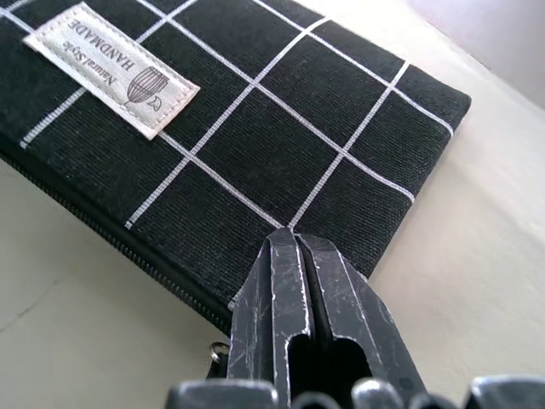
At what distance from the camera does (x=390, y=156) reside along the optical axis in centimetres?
12.0

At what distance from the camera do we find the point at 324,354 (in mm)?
59

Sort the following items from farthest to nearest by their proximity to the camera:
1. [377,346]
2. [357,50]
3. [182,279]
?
[357,50] → [182,279] → [377,346]

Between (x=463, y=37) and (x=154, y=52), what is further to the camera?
(x=463, y=37)

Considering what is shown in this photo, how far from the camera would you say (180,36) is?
123 mm

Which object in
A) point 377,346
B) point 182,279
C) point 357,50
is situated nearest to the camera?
point 377,346

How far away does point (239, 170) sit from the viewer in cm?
10.8

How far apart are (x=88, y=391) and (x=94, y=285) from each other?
0.03m

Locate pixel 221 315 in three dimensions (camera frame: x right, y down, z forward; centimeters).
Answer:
(-1.3, 3.0, 9.1)

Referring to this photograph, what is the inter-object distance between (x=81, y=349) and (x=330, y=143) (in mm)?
104

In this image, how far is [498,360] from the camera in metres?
0.11

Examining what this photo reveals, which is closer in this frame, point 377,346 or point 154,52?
point 377,346

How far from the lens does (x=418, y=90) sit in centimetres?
13.3

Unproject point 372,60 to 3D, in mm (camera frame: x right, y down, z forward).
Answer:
(42, -58, 134)

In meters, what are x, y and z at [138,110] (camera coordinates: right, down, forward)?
(-0.042, -0.031, 0.109)

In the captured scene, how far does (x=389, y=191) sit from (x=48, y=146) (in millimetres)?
110

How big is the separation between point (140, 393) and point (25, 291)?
5.0 cm

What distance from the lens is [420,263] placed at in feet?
0.40

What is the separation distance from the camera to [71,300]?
0.11m

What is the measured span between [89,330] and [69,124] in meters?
0.06

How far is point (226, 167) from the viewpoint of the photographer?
0.11 m

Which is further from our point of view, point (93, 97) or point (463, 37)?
point (463, 37)

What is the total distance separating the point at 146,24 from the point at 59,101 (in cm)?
4.4
